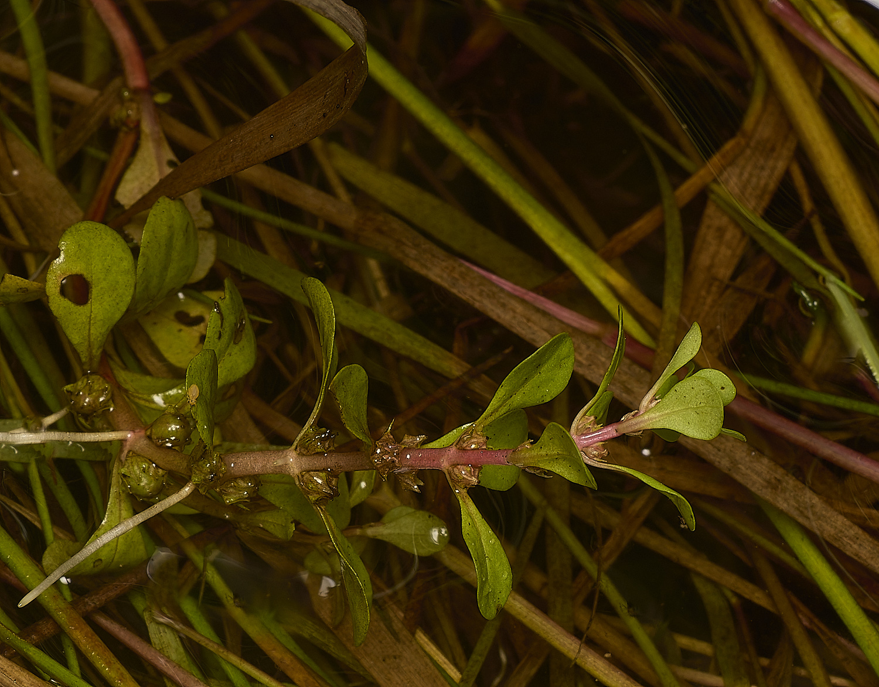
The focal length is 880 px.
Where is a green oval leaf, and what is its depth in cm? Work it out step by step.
Pixel: (102, 283)
Opposite edges: (86, 367), (95, 223)
Size in pixels = √((95 − 86)² + (367 − 223)²) = 144 px
Real size ≈ 1.1 cm
Distance = focal length × real size ÷ size in pixels = 880 × 1.1 ÷ 144 = 6.7 cm
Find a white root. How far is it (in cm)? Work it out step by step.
Pixel: (106, 540)
Opposite edges: (19, 602), (193, 484)
Size in pixels = √((193 − 19)² + (602 − 484)²) = 210 px
Real size ≈ 1.5 cm
Distance = focal length × real size ÷ size in pixels = 880 × 1.5 ÷ 210 = 6.3 cm
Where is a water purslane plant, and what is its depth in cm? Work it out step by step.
Pixel: (311, 465)
Opposite edges: (0, 434), (717, 434)
Size in pixels = 717 − 0 = 717 px
Real size ≈ 5.1 cm
Distance = focal length × real size ÷ size in pixels = 880 × 5.1 ÷ 717 = 6.3 cm
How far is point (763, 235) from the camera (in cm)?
8.8
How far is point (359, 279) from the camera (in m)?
0.09
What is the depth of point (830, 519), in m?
0.08
